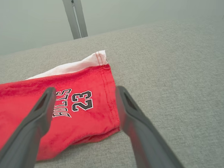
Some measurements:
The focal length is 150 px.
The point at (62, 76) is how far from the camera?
It's 24.6 cm away.
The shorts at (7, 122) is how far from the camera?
It's 18.5 cm away.
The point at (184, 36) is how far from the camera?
It's 35.1 cm away.
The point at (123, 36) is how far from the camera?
It's 38.8 cm away.
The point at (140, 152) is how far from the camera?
It's 7.2 cm away.
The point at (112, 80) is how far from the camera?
It's 24.7 cm away.
